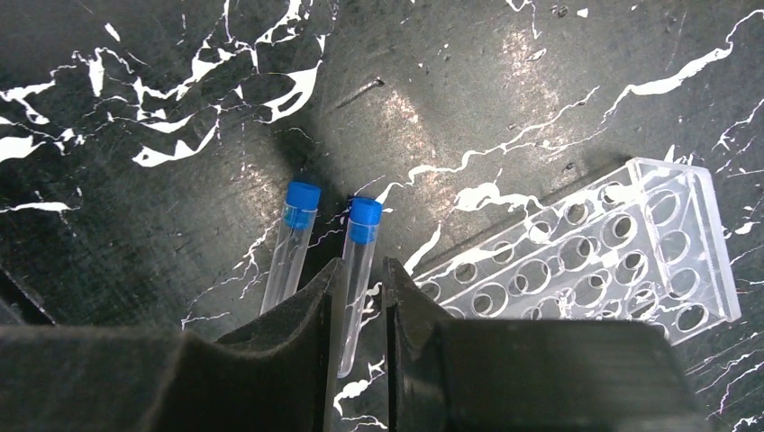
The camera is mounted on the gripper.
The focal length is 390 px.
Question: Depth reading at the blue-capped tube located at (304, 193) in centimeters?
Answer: 15.1

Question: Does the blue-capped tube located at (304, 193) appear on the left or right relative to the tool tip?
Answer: left

